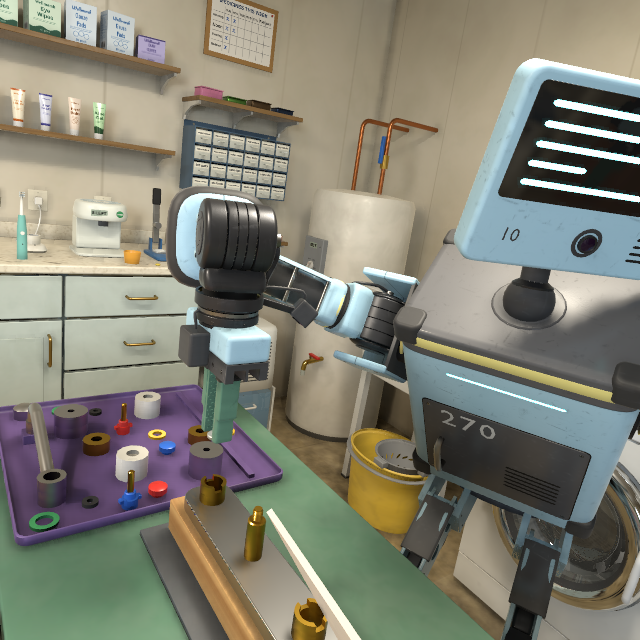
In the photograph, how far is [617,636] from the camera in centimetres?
130.3

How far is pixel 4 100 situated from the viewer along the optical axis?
1866mm

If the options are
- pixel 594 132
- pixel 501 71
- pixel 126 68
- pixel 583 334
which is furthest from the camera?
pixel 501 71

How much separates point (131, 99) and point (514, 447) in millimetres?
2008

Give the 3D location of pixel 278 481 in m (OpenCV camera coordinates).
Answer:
(-0.060, 0.235, 0.747)

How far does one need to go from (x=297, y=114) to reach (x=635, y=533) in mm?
2199

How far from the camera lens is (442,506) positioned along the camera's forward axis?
1.084 m

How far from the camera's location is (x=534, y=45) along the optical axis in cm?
207.1

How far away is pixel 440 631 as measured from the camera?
52.7 cm

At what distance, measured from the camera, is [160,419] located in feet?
2.851

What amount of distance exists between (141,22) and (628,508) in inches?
91.84

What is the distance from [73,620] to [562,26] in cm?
236.2

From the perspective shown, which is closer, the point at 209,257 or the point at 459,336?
the point at 209,257

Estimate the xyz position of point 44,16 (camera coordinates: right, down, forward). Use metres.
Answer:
(-0.933, -1.028, 1.738)

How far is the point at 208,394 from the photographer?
55.9 centimetres

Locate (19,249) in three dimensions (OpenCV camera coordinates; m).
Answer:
(-0.957, -0.224, 1.634)

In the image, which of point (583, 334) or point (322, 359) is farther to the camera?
point (322, 359)

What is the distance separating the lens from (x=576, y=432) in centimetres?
72.9

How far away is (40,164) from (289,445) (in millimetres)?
1599

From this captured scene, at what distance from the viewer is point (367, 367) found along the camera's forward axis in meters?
0.883

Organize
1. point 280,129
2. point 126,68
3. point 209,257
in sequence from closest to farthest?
1. point 209,257
2. point 126,68
3. point 280,129

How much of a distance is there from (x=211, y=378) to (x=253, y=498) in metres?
0.232

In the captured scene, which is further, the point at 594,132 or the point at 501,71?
the point at 501,71
